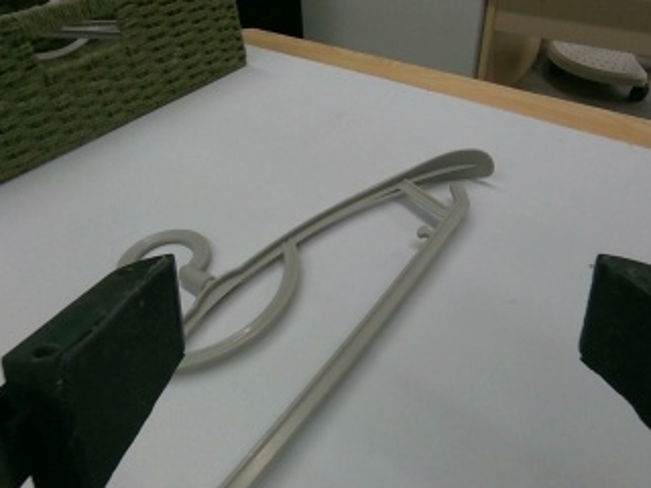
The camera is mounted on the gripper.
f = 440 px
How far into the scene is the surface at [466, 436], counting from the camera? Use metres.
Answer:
0.209
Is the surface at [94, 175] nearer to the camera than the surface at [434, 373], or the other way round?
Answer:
surface at [434, 373]
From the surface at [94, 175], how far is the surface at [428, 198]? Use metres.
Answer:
0.296
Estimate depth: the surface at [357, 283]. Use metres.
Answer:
0.285
